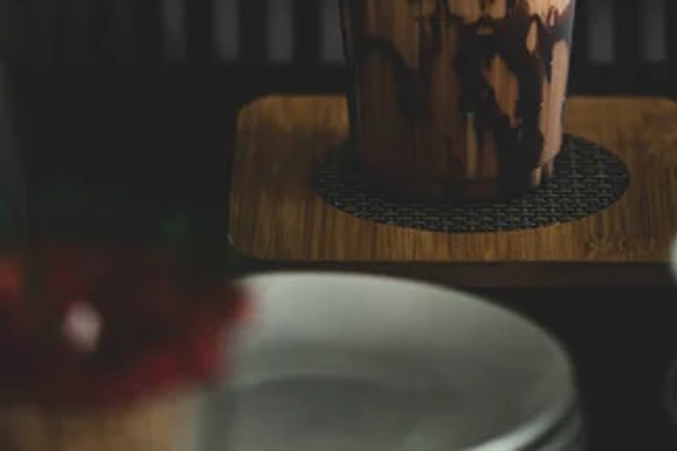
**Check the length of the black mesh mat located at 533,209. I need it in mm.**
94

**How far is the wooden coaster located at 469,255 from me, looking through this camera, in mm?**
879

